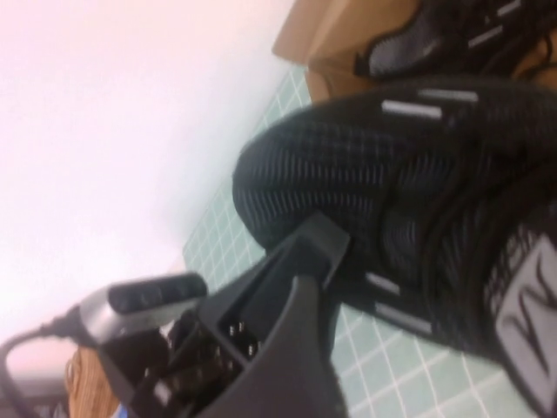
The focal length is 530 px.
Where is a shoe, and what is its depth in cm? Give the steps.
Position in the image: (468, 37)
Edges: (373, 41), (543, 35)
Size in pixels = √((543 − 373)² + (41 − 35)²) = 170 px
Physical size ≈ 14.7 cm
Distance = focal length × physical size ÷ size in pixels = 530 × 14.7 ÷ 170 = 45.8 cm
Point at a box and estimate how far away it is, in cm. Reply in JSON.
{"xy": [324, 34], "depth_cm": 50.3}
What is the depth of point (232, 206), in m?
1.00
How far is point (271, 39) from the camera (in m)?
0.74
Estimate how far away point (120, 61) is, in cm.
69.3
